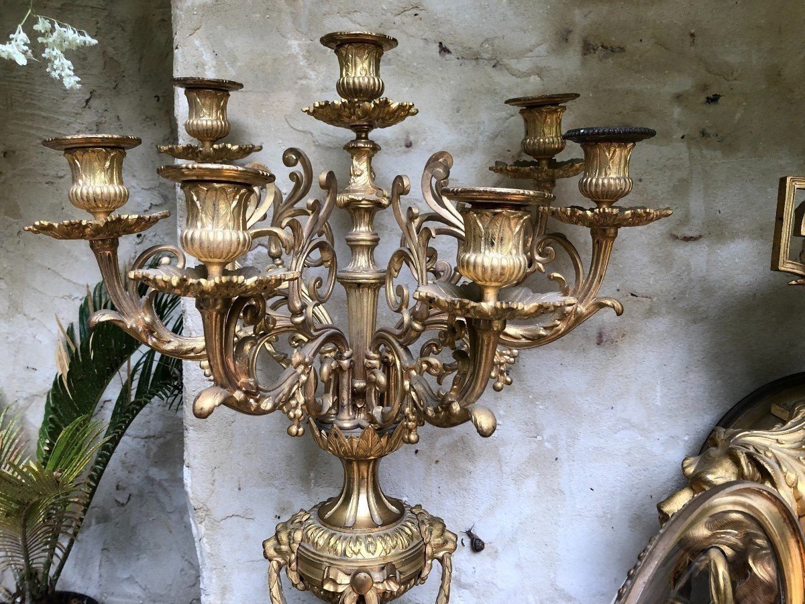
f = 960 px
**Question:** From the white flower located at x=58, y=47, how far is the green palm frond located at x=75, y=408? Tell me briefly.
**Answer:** Close to 37.0 cm.

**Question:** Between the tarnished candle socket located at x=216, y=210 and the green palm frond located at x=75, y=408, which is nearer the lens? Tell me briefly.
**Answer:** The nearer one is the tarnished candle socket.

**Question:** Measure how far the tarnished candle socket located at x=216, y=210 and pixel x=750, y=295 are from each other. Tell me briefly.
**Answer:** Just about 45.1 cm.

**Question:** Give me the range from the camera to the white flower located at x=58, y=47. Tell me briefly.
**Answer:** About 63.1 cm.

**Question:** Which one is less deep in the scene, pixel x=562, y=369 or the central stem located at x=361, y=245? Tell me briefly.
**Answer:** The nearer one is the central stem located at x=361, y=245.

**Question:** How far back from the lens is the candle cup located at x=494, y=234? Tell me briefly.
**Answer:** Roughly 51.5 cm.

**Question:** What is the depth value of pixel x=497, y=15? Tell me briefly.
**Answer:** Depth: 76.5 cm.

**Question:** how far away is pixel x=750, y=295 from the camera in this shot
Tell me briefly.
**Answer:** Estimated at 76.0 cm.

